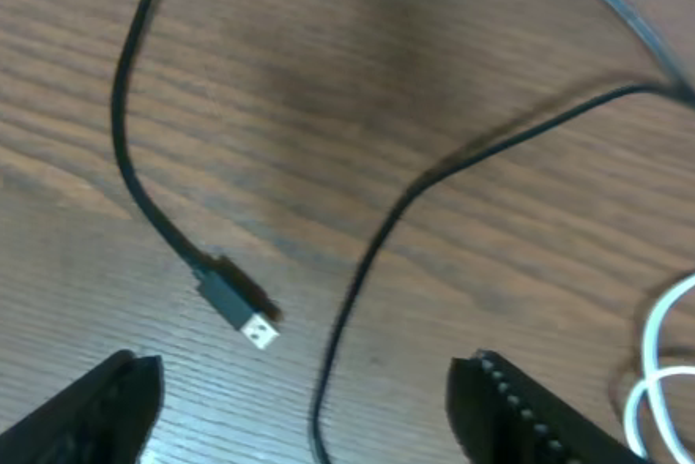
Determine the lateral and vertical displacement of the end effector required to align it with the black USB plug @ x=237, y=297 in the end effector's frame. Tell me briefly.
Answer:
You'd move 3.1 cm left and 6.2 cm down.
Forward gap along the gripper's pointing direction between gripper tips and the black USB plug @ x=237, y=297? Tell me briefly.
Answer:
Roughly 11.0 cm ahead of the tips.
